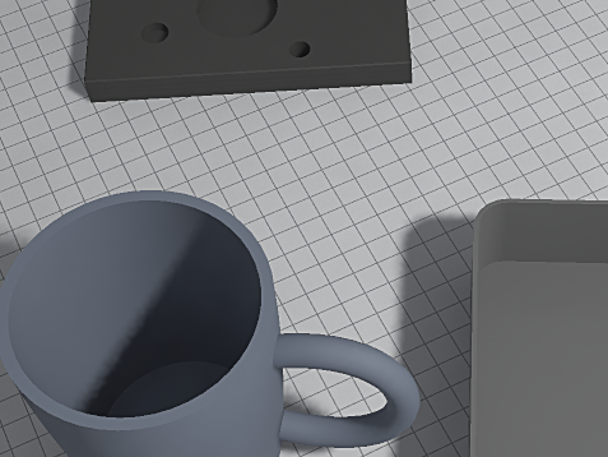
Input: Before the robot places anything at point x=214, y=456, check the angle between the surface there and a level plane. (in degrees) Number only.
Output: 86
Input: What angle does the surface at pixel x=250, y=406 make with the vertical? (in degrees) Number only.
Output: 3
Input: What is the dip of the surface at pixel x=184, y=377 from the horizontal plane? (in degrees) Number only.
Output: 0
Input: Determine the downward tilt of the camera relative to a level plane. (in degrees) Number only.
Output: 55
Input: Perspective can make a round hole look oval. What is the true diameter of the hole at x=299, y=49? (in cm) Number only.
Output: 0.8
